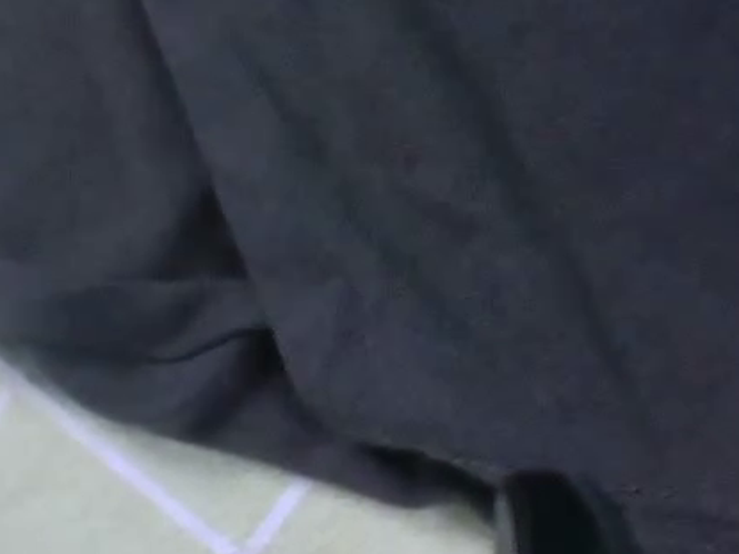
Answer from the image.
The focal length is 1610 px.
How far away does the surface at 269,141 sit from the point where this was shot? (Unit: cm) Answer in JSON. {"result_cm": 26.6}
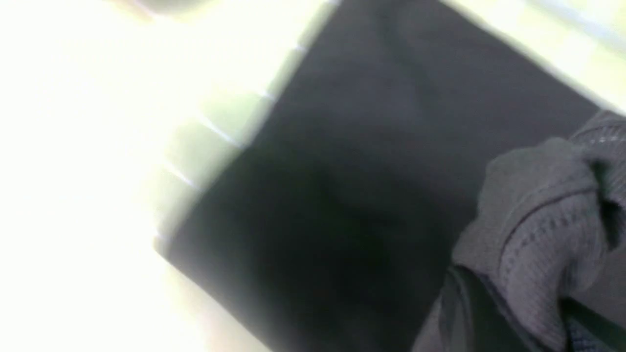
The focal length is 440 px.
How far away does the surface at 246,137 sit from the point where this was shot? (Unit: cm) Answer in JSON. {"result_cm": 29.6}
